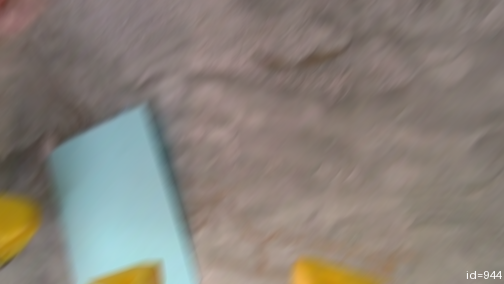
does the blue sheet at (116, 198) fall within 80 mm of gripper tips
Nope.

